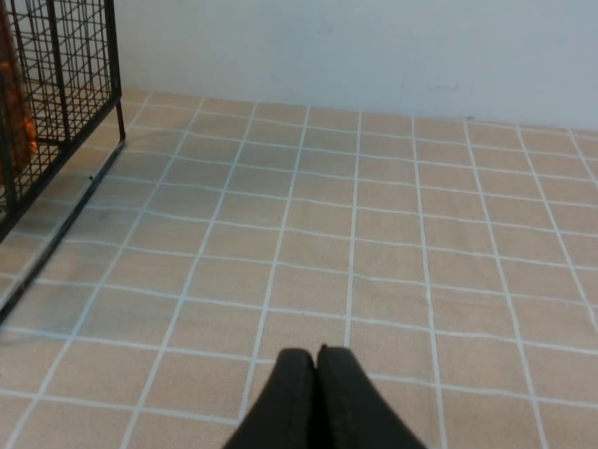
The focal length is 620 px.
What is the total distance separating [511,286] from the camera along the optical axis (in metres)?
0.390

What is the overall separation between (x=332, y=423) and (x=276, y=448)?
0.011 m

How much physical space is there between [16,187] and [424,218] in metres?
0.268

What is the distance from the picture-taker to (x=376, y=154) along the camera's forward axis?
0.518 m

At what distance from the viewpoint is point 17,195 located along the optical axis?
0.348m

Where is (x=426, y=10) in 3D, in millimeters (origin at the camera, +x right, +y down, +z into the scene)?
(106, -178, 523)

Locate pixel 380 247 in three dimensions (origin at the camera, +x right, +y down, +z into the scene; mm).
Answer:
(54, 15, 414)

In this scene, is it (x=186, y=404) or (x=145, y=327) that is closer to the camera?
(x=186, y=404)

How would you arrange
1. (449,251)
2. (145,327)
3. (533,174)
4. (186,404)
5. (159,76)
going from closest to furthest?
1. (186,404)
2. (145,327)
3. (449,251)
4. (533,174)
5. (159,76)

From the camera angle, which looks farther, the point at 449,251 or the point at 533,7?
the point at 533,7

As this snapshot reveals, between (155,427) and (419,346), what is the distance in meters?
0.146

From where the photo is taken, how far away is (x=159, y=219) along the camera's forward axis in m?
0.424

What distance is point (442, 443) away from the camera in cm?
29.2

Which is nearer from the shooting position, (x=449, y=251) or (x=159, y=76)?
(x=449, y=251)

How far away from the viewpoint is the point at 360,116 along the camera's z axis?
0.573m

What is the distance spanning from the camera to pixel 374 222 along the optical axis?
43.6 centimetres

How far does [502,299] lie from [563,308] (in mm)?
36

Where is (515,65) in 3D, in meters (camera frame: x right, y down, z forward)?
(0.188, -0.138, 0.546)

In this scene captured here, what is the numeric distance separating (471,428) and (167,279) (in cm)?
18.8

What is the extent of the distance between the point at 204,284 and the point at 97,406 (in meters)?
0.099

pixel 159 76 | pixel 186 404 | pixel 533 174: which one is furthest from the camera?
pixel 159 76

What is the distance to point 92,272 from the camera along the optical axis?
374 millimetres

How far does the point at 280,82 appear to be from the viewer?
0.573 metres
